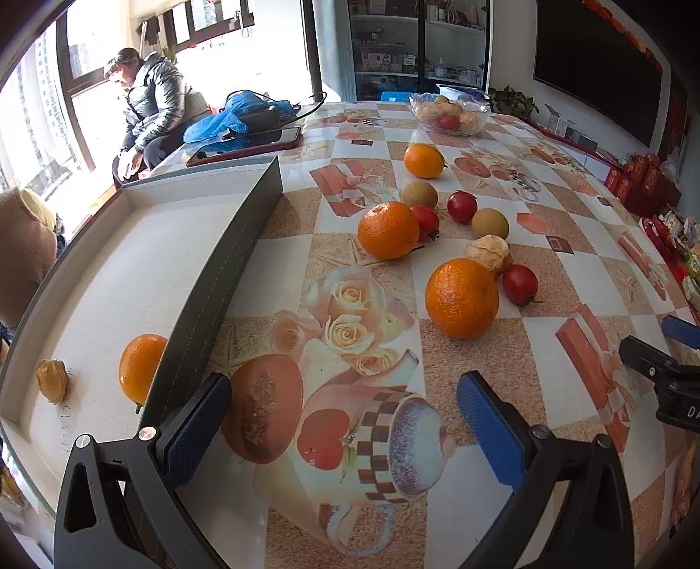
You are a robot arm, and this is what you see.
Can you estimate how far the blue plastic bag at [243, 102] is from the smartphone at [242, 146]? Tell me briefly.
Approximately 10.9cm.
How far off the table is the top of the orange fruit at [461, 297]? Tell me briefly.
It reaches 3.1cm.
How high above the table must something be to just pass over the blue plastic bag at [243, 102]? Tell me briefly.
It reaches 6.6cm.
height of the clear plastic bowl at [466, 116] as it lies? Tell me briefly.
Its top is 4.7cm up.
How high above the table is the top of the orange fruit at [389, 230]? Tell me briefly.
Its top is 3.0cm up.
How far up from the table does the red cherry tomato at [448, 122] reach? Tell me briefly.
It's 2.9cm tall.
